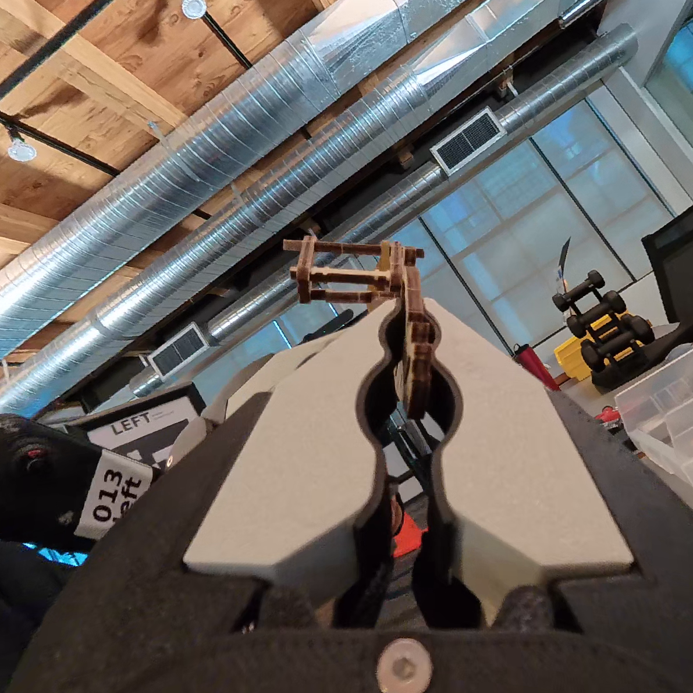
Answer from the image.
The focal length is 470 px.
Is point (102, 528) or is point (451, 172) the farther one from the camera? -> point (451, 172)
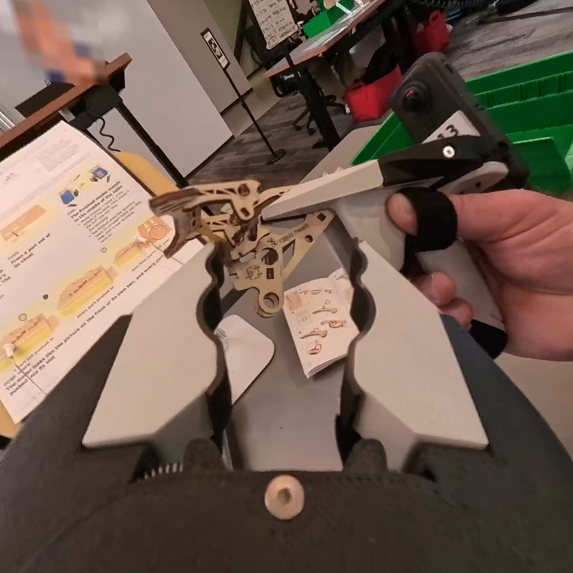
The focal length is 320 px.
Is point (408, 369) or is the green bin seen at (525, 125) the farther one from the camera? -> green bin seen at (525, 125)
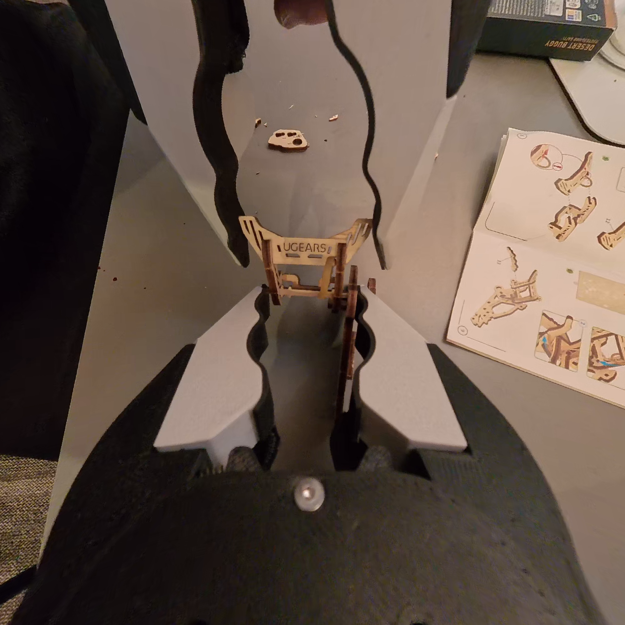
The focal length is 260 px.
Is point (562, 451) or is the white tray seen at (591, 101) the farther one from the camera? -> white tray seen at (591, 101)
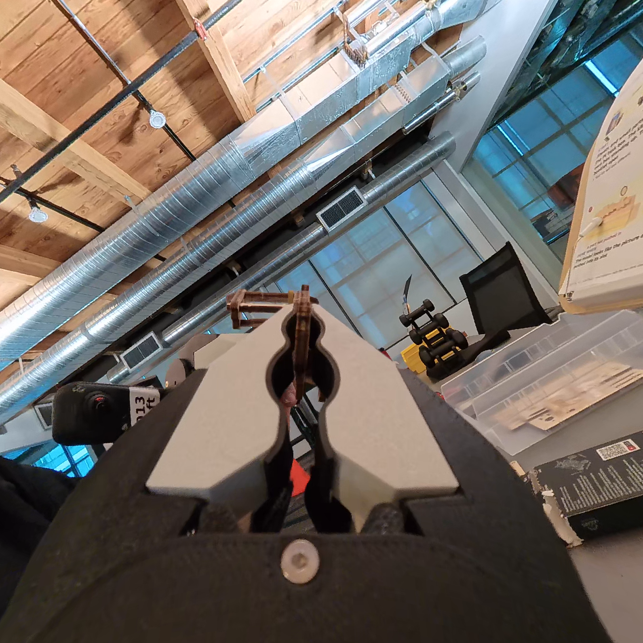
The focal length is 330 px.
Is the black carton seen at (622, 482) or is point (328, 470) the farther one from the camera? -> black carton seen at (622, 482)
